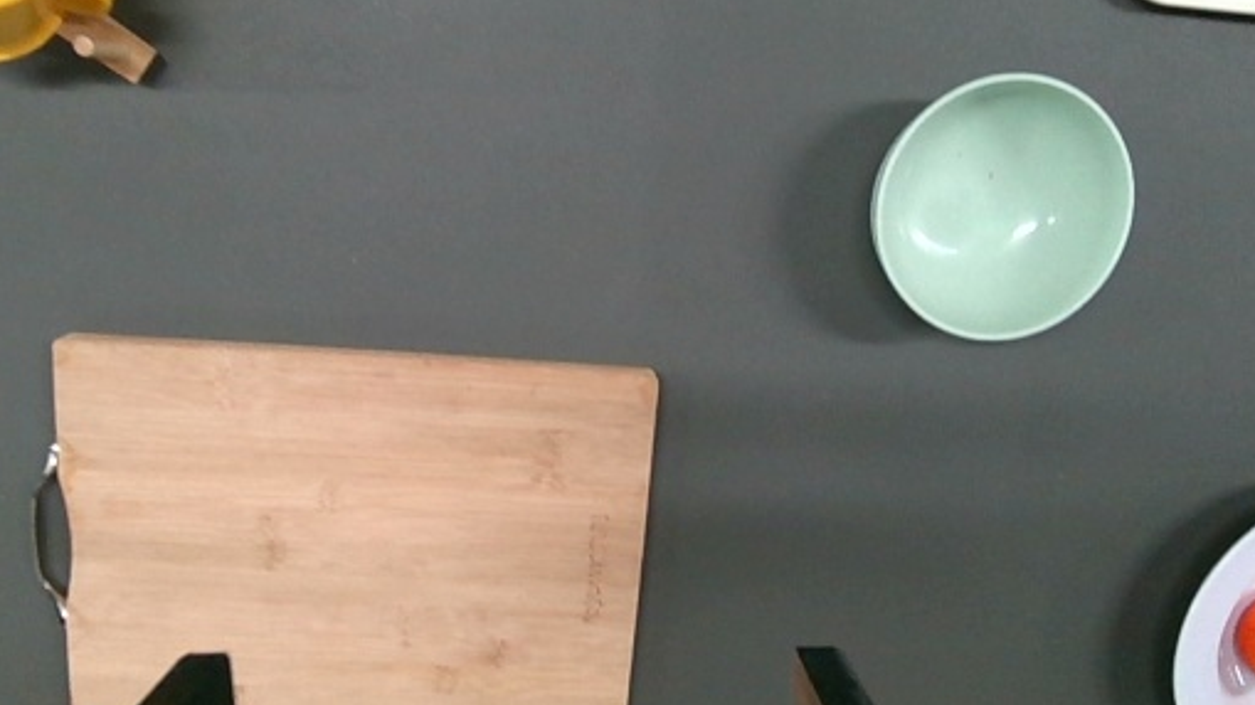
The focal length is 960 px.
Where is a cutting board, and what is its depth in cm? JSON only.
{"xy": [403, 536], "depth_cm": 54.5}
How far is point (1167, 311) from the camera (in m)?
0.55
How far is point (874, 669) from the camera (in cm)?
59.1
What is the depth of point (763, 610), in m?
0.58
